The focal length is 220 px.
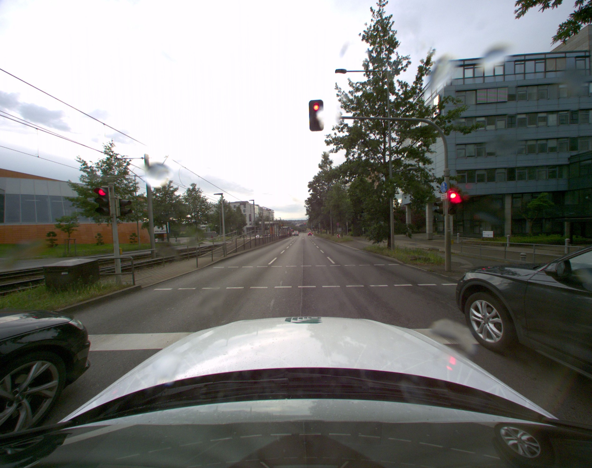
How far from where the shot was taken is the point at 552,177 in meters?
33.2

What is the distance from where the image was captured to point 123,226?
4513cm

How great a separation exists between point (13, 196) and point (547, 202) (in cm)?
7352

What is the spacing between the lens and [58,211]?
48412mm

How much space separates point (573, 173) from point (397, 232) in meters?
32.1

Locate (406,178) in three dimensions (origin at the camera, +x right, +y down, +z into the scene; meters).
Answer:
(6.68, -3.36, 13.95)

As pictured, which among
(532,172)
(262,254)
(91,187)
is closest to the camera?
(262,254)

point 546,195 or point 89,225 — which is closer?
point 546,195

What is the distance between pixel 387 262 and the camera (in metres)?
11.1

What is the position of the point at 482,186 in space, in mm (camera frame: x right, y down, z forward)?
(23888, -5986, 29054)

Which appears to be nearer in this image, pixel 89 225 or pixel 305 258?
pixel 305 258

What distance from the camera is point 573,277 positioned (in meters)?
2.01

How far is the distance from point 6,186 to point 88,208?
1671 centimetres

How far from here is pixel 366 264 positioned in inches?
419

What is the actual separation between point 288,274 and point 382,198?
12228 millimetres

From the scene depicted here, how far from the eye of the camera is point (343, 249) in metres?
19.6

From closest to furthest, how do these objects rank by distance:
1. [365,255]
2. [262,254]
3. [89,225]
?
1. [365,255]
2. [262,254]
3. [89,225]

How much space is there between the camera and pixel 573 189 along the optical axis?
28027 mm

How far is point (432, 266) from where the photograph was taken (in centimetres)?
971

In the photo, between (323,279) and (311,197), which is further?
(311,197)

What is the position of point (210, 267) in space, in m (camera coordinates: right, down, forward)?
(-4.29, 1.63, 10.63)

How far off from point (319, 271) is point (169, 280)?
5422 millimetres

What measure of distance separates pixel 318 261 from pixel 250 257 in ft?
16.9
